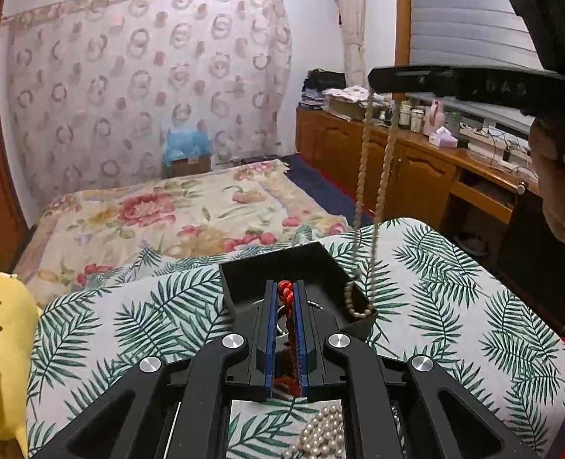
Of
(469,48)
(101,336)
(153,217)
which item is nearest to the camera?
(101,336)

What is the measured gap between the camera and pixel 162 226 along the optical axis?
37.89 inches

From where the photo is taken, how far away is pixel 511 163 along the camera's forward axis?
1.08 meters

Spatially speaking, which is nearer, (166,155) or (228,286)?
(228,286)

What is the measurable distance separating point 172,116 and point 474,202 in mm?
2042

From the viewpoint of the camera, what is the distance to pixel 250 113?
201.7 centimetres

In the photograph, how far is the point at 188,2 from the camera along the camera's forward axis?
53.01 inches

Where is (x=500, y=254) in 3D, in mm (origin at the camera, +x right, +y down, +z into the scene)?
(780, 97, 728)

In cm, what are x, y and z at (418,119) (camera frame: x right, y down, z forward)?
(89.9, -72.0, 150.4)

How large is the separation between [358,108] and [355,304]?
1.67 meters

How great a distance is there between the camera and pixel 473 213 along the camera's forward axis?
1.35 metres

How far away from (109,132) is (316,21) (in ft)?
6.36

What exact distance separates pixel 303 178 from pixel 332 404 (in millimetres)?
1226

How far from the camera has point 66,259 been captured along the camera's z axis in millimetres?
708

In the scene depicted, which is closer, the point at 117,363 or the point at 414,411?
the point at 414,411

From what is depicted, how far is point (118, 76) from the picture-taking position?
1.41m

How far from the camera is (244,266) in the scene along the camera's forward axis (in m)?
0.31

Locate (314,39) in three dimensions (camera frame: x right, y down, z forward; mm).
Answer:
(278, -1653, 1905)

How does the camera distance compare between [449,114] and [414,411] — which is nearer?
[414,411]

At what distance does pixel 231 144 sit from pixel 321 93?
2.779 ft

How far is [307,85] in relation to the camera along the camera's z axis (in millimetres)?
2079

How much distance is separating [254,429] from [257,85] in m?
2.19

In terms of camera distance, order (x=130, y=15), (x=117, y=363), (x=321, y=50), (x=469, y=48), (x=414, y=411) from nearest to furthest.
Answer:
(x=414, y=411)
(x=117, y=363)
(x=469, y=48)
(x=130, y=15)
(x=321, y=50)
